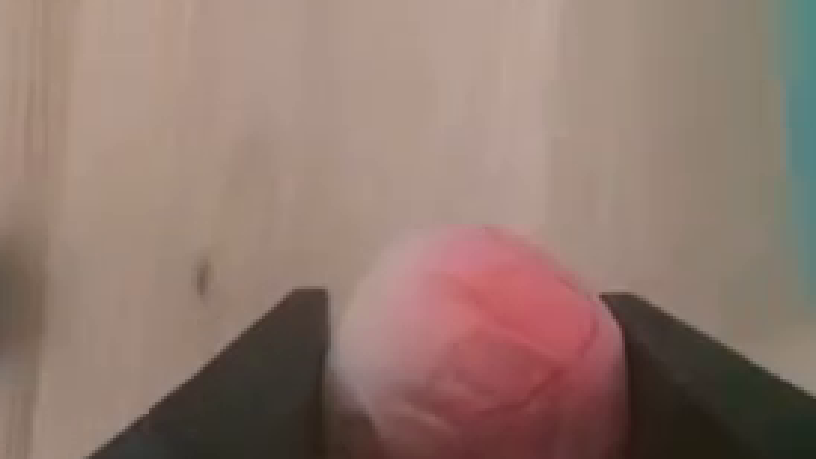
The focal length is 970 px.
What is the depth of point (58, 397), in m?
0.179
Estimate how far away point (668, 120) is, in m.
0.186
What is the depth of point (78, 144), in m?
0.184
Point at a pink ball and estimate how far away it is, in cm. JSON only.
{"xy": [477, 368], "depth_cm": 8.4}
